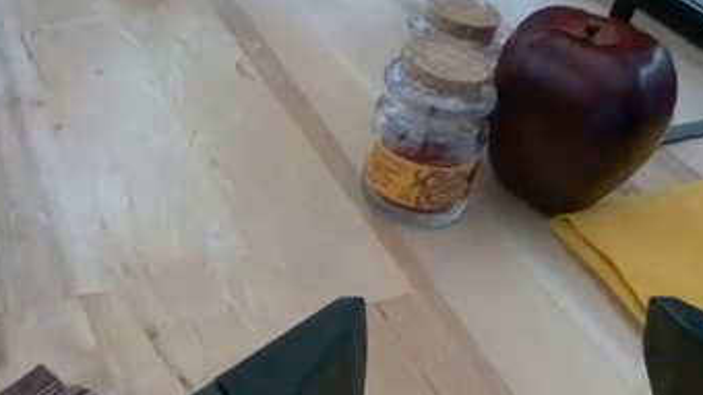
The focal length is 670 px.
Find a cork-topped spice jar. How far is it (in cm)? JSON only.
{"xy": [457, 17], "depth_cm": 25.2}
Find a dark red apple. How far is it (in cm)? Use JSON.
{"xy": [586, 69], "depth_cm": 22.7}
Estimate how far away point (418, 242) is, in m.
0.24
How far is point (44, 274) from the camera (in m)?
0.19
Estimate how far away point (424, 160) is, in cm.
22.7
